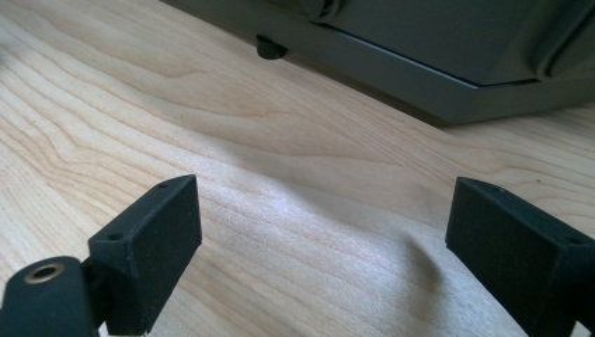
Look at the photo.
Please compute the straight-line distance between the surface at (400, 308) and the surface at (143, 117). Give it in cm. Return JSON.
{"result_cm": 8.9}
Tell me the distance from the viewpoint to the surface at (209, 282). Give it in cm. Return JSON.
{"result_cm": 6.8}
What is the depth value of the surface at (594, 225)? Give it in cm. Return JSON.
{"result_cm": 8.0}
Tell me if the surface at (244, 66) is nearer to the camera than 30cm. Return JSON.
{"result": true}
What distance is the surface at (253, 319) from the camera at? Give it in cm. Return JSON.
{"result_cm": 6.4}
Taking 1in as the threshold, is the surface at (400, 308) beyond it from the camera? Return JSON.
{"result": true}
